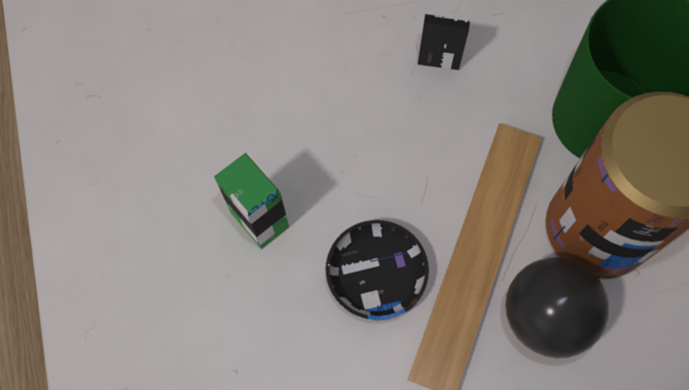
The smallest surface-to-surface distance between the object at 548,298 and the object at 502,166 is 0.5 inches.
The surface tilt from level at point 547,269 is 42°.
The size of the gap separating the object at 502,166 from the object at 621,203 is 0.7 inches.
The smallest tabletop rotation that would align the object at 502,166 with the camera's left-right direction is 68°.
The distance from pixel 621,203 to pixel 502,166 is 5.0 inches.
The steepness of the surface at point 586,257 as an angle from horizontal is 90°.
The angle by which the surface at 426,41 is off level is 90°.
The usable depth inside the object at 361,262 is 0.4 inches.
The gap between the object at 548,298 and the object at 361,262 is 1.8 inches.
